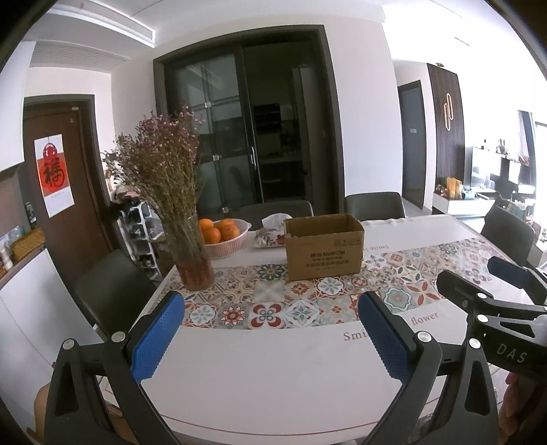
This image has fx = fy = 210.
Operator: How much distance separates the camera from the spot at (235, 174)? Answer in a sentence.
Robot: I'd estimate 72.2 inches.
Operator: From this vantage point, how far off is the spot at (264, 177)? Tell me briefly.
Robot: 81.5 inches or so.
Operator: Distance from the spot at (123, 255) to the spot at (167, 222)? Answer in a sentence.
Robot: My estimate is 20.6 inches.
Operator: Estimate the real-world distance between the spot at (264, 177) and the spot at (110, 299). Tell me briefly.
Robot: Best guess: 68.9 inches.
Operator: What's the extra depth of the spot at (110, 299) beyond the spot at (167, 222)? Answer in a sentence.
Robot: I'd say 4.4 inches.
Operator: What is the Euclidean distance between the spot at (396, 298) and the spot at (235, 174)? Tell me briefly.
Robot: 65.3 inches or so.
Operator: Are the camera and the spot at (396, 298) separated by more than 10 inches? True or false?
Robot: true
